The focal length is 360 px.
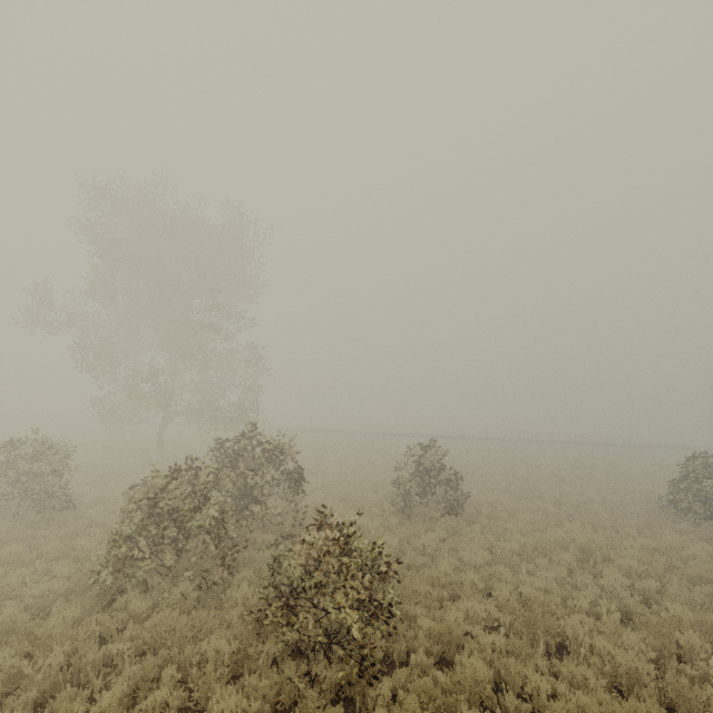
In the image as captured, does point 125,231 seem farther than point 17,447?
Yes

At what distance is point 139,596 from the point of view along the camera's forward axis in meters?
7.97

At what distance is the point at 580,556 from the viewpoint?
1087cm

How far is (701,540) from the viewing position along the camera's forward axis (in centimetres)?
1179

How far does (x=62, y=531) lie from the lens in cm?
1063

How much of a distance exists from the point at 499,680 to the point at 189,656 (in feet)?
17.6

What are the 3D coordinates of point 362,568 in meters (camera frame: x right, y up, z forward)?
(0.11, -3.88, 6.52)

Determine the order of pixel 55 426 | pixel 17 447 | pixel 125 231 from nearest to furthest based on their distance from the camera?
1. pixel 17 447
2. pixel 125 231
3. pixel 55 426

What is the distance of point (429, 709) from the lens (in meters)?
4.93

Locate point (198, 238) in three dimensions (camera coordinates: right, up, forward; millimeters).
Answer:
(-11601, 8649, 26234)

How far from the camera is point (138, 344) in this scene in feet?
90.9

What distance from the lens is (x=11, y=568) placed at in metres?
8.76

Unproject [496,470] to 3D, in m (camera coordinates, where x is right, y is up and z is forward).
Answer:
(8.88, -7.25, 22.64)

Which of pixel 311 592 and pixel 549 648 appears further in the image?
pixel 549 648

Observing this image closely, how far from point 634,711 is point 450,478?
8.90 metres

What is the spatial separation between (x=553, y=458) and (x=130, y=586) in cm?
3172

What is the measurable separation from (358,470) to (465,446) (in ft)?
54.5

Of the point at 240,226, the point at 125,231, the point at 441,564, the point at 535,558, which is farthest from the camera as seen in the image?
the point at 240,226

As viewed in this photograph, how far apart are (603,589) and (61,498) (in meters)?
16.7

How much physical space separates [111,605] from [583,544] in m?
12.9

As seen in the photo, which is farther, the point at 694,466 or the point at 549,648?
the point at 694,466

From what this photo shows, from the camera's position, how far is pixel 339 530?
6.55 meters

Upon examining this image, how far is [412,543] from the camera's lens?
1092cm
